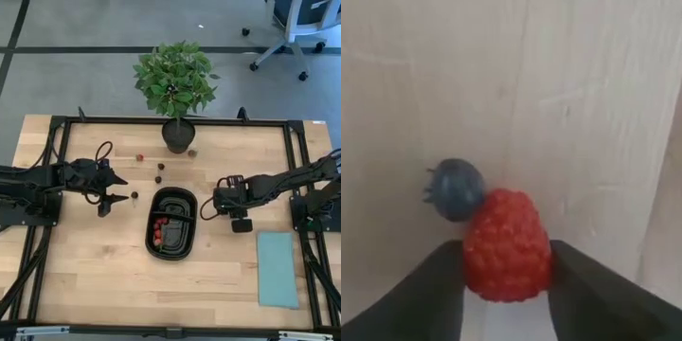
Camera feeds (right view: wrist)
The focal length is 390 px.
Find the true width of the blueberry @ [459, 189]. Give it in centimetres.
around 1.5 cm
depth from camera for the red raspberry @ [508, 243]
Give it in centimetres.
around 9.3 cm
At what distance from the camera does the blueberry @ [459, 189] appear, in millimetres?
around 94 mm
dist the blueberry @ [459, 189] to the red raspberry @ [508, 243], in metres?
around 0.017 m
